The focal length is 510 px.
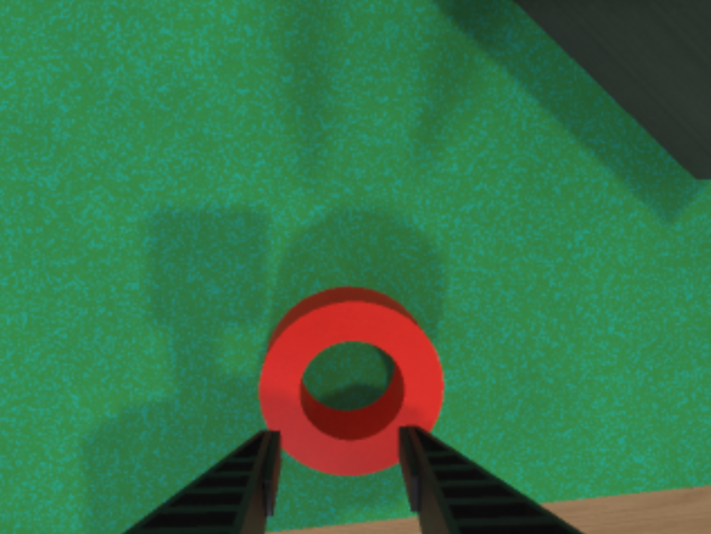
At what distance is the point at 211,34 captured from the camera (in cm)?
14.8

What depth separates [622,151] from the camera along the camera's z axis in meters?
0.167

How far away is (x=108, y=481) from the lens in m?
0.174

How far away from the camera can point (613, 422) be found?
0.611 ft

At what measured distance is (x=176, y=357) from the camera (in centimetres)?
16.7

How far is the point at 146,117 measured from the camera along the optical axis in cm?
15.1

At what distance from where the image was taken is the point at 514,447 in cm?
18.5

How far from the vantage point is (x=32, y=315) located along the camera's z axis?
16.0 centimetres
